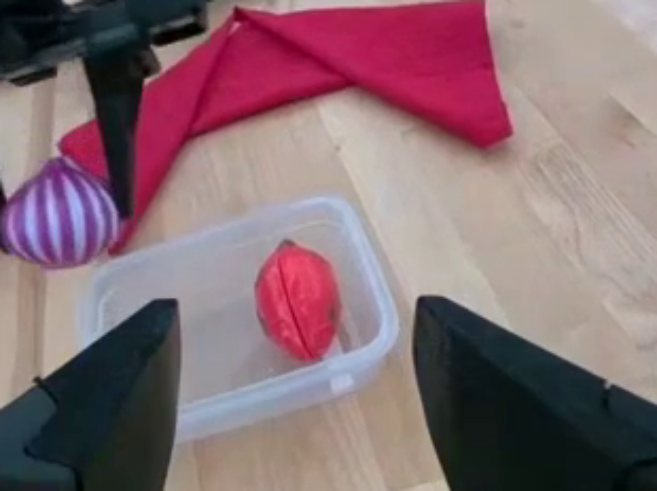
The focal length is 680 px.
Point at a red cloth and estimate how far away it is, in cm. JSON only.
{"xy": [407, 49], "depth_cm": 55.3}
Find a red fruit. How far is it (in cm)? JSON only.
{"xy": [295, 282], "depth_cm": 37.8}
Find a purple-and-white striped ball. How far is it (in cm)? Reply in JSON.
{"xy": [60, 216], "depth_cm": 29.1}
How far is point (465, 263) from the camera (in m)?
0.409
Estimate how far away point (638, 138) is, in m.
0.436
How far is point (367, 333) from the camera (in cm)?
36.7
